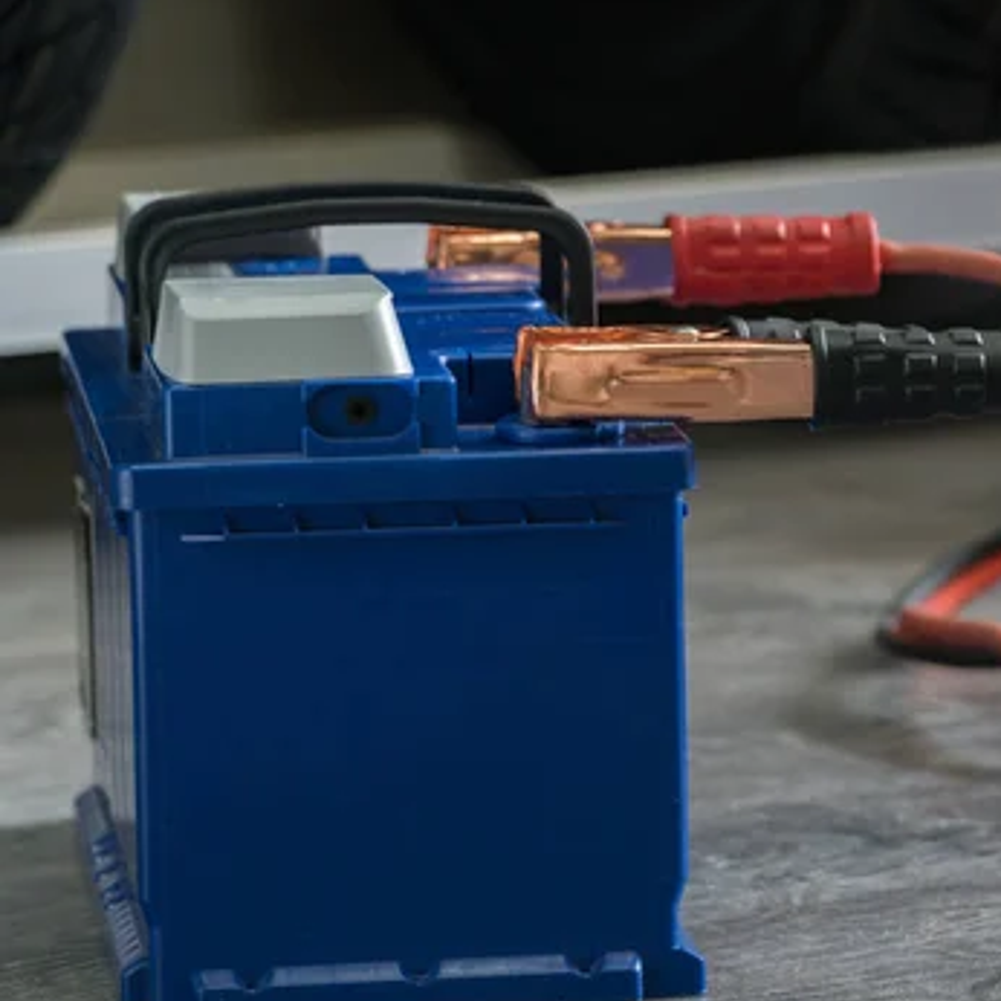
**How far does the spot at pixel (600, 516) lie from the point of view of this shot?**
1.39m

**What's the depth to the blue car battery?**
1.38m

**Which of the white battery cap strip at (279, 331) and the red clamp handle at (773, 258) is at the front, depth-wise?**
the white battery cap strip

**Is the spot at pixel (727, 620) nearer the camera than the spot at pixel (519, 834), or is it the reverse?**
the spot at pixel (519, 834)

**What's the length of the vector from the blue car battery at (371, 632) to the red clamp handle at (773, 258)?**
0.31m

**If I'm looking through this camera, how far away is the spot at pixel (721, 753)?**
1.72m

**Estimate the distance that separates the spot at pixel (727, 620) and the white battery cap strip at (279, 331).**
0.63m

